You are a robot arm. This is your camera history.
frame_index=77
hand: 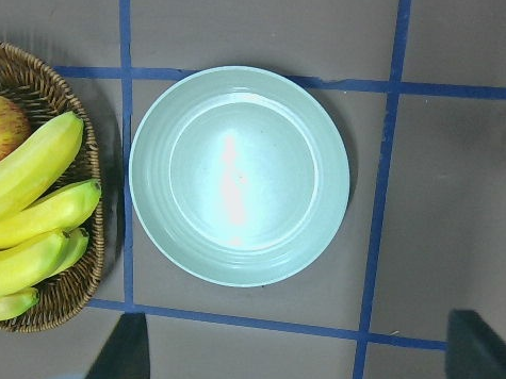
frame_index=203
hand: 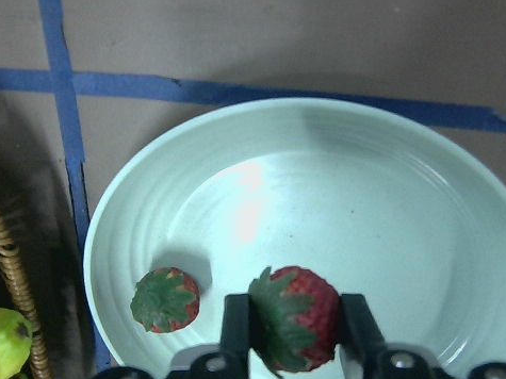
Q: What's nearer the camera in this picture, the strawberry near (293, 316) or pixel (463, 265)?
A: strawberry near (293, 316)
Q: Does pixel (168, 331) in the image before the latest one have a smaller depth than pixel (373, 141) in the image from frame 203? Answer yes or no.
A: no
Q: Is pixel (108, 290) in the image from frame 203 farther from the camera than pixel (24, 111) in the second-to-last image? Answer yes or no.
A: no
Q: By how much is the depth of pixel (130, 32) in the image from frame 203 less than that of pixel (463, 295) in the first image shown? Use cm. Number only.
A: 25.6
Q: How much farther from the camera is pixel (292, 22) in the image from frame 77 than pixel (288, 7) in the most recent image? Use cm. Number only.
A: 24.0
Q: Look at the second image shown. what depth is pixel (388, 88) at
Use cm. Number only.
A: 18.8
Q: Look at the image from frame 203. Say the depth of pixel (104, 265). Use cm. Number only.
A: 22.4
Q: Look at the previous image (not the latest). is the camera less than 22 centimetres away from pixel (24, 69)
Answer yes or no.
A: no
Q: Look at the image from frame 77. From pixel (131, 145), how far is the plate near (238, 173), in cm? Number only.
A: 10.5
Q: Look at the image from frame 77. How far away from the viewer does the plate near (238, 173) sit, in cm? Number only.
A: 45.3
